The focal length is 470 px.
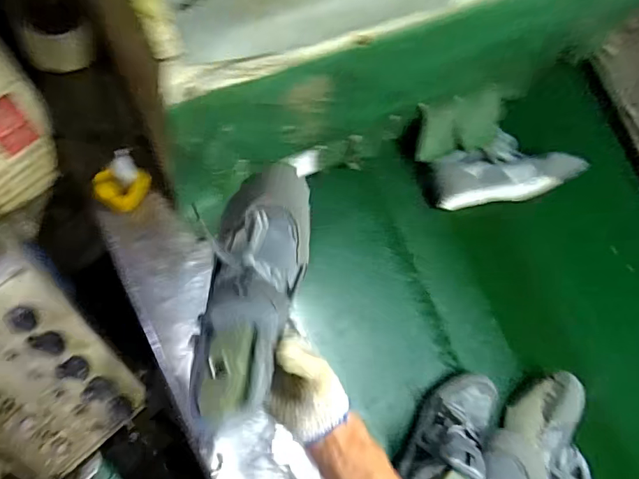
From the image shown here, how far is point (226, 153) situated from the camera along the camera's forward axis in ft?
2.198

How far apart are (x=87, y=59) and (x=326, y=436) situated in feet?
2.226

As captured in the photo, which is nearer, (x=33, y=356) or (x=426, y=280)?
(x=33, y=356)

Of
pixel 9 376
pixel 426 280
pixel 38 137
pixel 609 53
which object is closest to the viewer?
pixel 9 376

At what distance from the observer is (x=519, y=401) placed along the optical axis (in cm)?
87.2

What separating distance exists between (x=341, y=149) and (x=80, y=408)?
2.013 feet

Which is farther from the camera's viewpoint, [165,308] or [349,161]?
[349,161]

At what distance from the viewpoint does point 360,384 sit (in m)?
0.847

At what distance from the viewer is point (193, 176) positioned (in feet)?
2.299

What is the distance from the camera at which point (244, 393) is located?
398mm

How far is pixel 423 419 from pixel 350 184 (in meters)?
0.438

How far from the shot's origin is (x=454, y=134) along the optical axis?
89.1 centimetres

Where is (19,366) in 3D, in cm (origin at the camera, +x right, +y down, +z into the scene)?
(-42.9, 17.9, 58.5)

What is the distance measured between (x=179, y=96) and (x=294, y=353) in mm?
290

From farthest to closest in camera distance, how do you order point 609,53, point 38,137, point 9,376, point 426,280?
point 609,53, point 426,280, point 38,137, point 9,376

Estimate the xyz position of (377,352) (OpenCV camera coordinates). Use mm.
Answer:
(101, 213, 873)

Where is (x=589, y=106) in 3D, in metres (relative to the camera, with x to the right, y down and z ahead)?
(0.534, -0.256, 1.127)

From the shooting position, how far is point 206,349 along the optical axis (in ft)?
1.270

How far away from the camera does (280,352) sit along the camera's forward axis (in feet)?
1.440

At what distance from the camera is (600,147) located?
3.651 feet

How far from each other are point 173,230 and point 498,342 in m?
0.613

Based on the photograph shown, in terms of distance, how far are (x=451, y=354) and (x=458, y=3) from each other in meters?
0.538

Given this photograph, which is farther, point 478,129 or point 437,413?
point 478,129
